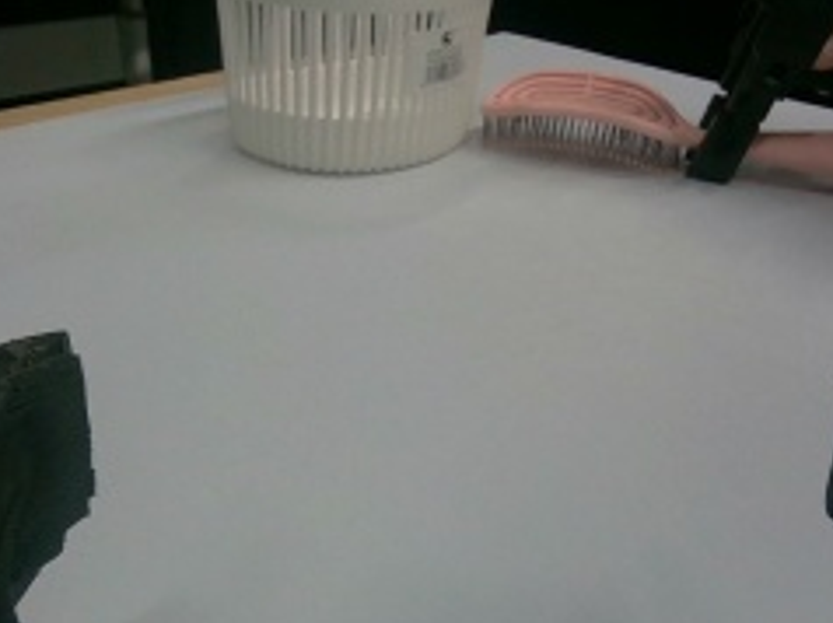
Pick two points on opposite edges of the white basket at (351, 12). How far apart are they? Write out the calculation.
Physical size ~ 13.7 cm
Edge pixels: (222, 43), (481, 43)
Size in pixels = 481 - 222 = 259 px
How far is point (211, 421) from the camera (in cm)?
23.5
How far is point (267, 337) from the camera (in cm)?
27.5
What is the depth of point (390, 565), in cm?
19.3
